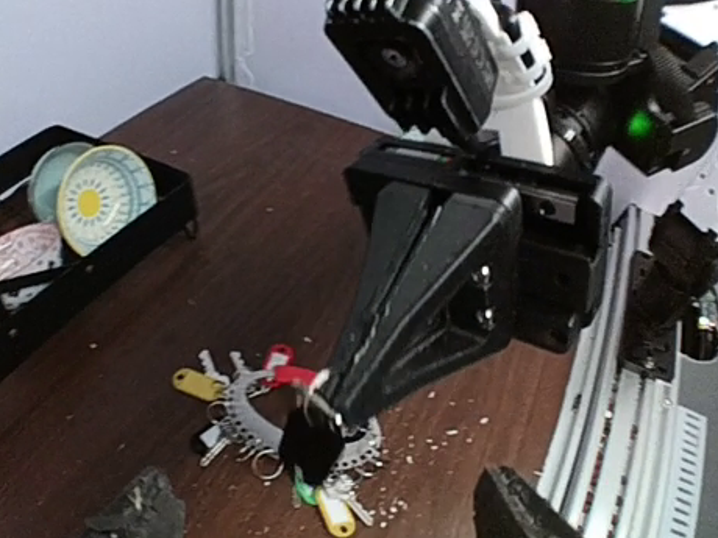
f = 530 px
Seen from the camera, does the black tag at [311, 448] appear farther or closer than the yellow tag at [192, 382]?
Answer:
closer
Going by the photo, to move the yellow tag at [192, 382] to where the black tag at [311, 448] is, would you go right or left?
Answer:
right
